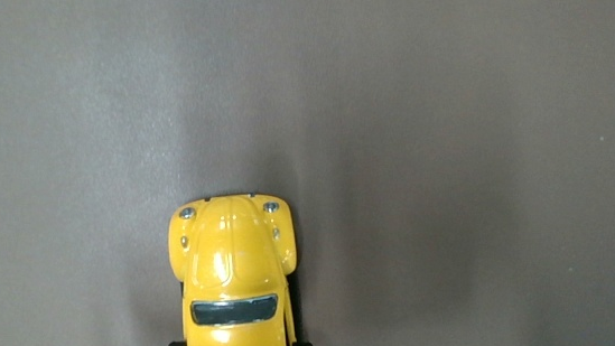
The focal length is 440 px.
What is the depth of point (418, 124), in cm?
17.4
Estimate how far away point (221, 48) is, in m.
0.17
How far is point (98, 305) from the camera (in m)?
0.18
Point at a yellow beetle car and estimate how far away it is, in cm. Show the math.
Location: (232, 242)
Edge pixels: (184, 329), (294, 329)
Apparent span = 294 - 184 = 110 px
Actual span ≈ 4.0 cm
Distance = focal length * actual span / apparent span = 440 * 4.0 / 110 = 16.0 cm
